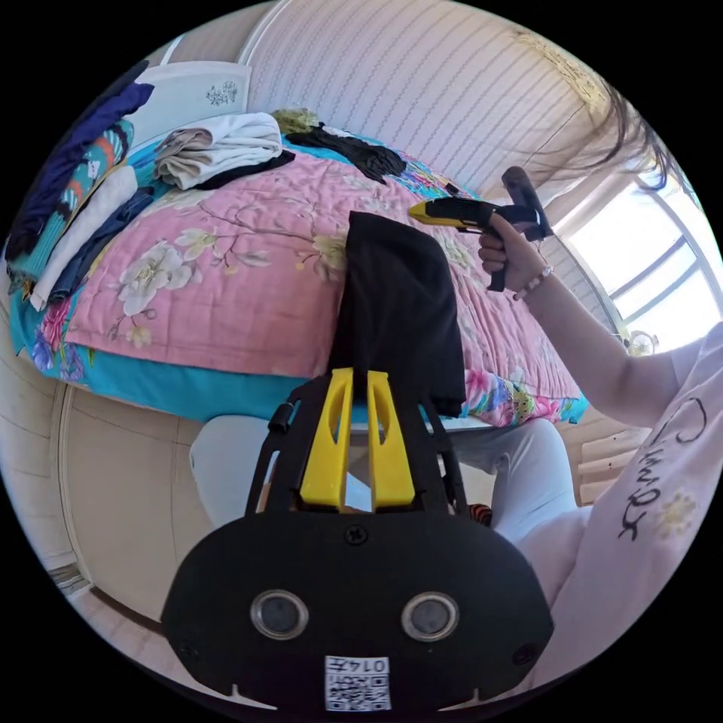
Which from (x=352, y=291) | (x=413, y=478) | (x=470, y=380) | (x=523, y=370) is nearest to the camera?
(x=413, y=478)

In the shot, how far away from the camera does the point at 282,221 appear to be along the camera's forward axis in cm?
33.5

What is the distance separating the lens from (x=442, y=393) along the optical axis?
0.315m

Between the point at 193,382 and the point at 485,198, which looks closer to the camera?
the point at 193,382

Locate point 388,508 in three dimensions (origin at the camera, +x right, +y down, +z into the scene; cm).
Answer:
(0.8, 4.5, 6.0)

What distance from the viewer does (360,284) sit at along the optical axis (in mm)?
313

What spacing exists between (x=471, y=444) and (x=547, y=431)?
24.4 centimetres

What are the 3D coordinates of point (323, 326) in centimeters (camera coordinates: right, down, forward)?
(-5.9, -6.3, 30.0)

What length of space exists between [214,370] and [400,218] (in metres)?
0.640

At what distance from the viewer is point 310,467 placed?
0.069 metres

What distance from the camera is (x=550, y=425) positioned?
1.613 ft

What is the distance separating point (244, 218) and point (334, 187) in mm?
323

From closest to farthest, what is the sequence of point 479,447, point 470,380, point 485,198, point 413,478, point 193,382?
point 413,478 < point 193,382 < point 470,380 < point 479,447 < point 485,198

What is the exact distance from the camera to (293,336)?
0.278m

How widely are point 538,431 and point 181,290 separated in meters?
0.843

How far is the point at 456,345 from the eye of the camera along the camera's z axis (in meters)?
0.350

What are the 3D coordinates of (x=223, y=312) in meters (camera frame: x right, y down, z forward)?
(-0.191, -0.078, 0.246)

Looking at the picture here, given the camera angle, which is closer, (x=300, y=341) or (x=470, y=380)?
(x=300, y=341)

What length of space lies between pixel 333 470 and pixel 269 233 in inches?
15.94

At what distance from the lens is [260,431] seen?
0.243m

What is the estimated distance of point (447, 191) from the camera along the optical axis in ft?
3.400

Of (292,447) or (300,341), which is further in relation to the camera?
(300,341)

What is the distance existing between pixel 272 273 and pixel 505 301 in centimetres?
70.4
